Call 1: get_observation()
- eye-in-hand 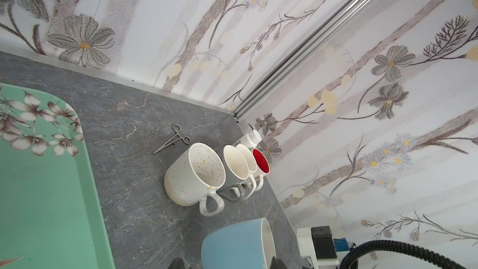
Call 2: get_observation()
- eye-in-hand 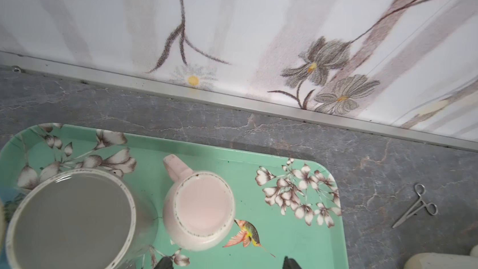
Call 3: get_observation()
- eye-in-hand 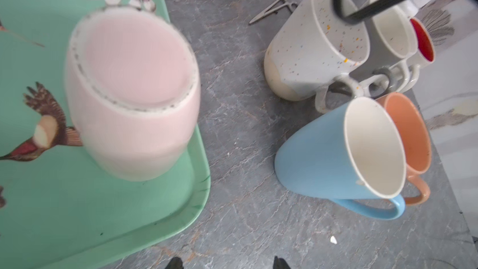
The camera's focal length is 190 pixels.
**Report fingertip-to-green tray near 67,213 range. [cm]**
13.2 cm

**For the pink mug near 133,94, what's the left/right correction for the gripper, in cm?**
4.3 cm to the left

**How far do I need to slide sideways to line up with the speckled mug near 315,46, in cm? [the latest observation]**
8.6 cm to the right

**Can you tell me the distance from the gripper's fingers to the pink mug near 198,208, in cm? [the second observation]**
7.3 cm

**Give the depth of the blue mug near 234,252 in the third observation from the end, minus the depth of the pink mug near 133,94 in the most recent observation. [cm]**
17.1 cm

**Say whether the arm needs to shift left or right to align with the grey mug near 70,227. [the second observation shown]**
left

